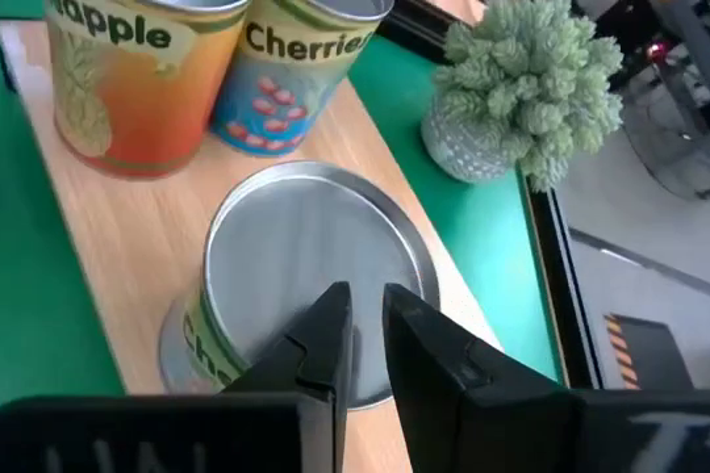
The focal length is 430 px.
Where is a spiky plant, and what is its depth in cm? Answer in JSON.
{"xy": [522, 83], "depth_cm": 29.1}
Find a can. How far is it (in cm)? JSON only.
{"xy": [142, 51], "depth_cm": 13.9}
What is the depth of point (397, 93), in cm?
40.4
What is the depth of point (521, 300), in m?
0.360
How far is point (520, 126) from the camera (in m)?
0.303
